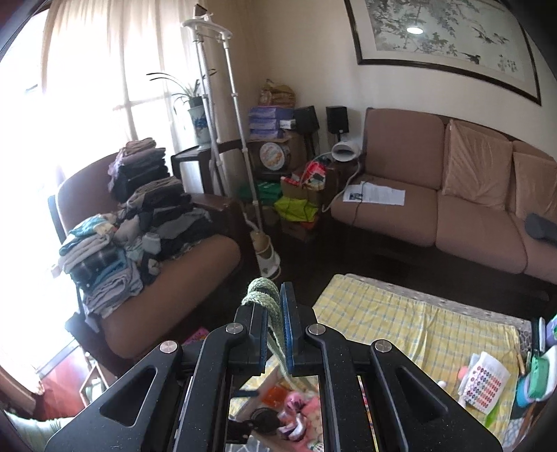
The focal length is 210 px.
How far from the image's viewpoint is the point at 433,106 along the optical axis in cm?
103.1

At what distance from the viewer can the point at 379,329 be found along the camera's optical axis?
0.474 meters

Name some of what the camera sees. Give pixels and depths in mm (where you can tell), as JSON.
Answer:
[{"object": "pale green braided rope", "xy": [262, 294]}, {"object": "sticker sheet", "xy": [486, 381]}, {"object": "sofa", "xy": [435, 195], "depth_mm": 1052}]

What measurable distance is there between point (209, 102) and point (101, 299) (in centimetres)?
96.5

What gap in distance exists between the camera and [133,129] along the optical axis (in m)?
0.982

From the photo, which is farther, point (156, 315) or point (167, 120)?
point (167, 120)

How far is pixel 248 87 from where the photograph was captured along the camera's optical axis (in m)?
1.542

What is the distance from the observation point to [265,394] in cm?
36.6

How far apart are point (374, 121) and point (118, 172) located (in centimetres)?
160.4

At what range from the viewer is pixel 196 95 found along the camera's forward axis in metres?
0.998

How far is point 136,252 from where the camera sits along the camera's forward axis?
0.738 metres

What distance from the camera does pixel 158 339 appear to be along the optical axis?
66.1 cm

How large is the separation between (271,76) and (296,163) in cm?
89.4

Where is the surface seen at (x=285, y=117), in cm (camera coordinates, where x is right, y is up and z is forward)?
(9.8, 91.5, 155.3)

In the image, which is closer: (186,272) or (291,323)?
(291,323)

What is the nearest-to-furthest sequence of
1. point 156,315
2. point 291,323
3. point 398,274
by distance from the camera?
point 291,323 → point 156,315 → point 398,274

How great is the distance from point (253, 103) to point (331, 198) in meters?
1.152

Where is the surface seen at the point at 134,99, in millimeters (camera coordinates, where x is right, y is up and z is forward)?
(-851, 804, 920)
